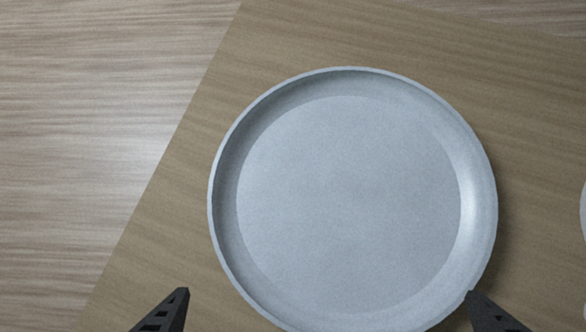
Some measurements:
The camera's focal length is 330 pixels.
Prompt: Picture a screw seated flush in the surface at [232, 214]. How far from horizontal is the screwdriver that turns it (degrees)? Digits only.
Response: 62

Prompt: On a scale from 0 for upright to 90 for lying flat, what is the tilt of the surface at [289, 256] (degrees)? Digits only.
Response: 90

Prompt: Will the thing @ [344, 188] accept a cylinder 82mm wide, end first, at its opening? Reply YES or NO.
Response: YES

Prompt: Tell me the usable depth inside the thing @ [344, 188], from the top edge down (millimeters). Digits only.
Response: 10

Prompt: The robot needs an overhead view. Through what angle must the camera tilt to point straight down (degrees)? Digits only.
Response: 19

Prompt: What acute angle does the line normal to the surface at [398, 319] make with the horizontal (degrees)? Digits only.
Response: 54

